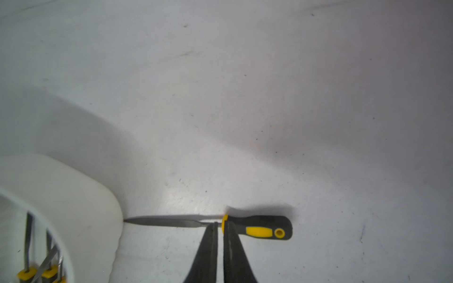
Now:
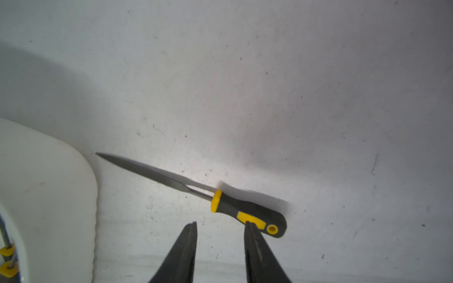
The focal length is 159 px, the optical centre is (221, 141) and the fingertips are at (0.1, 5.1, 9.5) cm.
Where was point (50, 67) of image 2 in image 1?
[103, 124]
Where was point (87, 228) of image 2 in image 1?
[108, 263]
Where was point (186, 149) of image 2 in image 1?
[205, 201]
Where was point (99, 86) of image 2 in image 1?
[139, 143]
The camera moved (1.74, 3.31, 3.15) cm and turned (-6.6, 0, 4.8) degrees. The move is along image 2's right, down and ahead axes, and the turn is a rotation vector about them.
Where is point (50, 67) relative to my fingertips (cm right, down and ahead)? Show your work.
Match in image 1: (103, 124)
Lens distortion: small
With the camera's turn undone = (103, 124) rotated by (6.6, 0, -4.8) degrees = (99, 115)
Parallax in x = 99 - 50 = 49 px
Pixels from centre = 99 - 221 = -122 px
Depth = (focal length × move right - pixels from centre × move ahead) / parallax = (159 × 1.74 - (-122) × 3.15) / 49 = (276.66 - (-384.3)) / 49 = 660.96 / 49 = 13.5 cm
Right of the camera ≈ -14.6 cm
Down from the camera ≈ -5.9 cm
Offset = (right, down, depth) - fingertips = (-14.6, -5.9, 13.5) - (0.1, 5.1, 9.5) = (-14.7, -11.0, 4.0) cm
Between the fingers? no
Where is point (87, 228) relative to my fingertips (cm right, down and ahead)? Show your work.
Match in image 1: (108, 263)
Lens distortion: small
With the camera's turn undone = (108, 263) rotated by (6.6, 0, -4.8) degrees = (126, 244)
Parallax in x = 126 - 87 = 39 px
Pixels from centre = 126 - 221 = -95 px
Depth = (focal length × move right - pixels from centre × move ahead) / parallax = (159 × 1.74 - (-95) × 3.15) / 39 = (276.66 - (-299.25)) / 39 = 575.91 / 39 = 14.8 cm
Right of the camera ≈ -12.5 cm
Down from the camera ≈ 7.6 cm
Offset = (right, down, depth) - fingertips = (-12.5, 7.6, 14.8) - (0.1, 5.1, 9.5) = (-12.6, 2.5, 5.3) cm
Between the fingers? no
